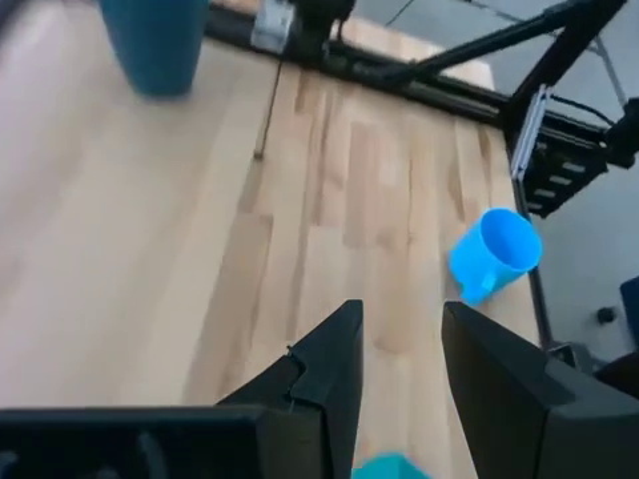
(1) Would a stick that only spans the distance from the camera to the dark navy cup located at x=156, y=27 be long enough to touch the blue mug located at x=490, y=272 from the camera?
Solution: no
(2) Taking horizontal pixel position as a number rising toward the right, does the blue mug score lower than the dark navy cup?
Solution: no
(3) If the lens is focused on the dark navy cup, should I tell the photographer to turn the focus nearer or farther to sharpen the blue mug?
Solution: farther
(4) Which is safer from a crop that removes the top part of the photo, the blue mug or the dark navy cup?
Solution: the blue mug
(5) Scanning the image like a line of Arabic text, which would you come to first, the blue mug or the dark navy cup?
Solution: the blue mug
